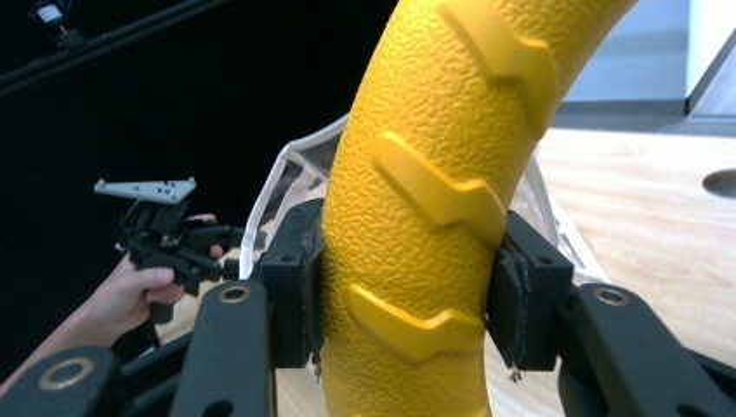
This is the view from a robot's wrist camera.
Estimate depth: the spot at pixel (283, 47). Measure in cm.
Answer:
135.8 centimetres.
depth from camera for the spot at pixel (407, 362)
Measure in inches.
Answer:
3.0 inches.
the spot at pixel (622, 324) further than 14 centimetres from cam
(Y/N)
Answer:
N.
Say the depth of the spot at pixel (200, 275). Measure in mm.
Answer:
391 millimetres.
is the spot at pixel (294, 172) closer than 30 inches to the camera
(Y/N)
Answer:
Y.
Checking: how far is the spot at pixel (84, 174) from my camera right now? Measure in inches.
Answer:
43.9 inches.
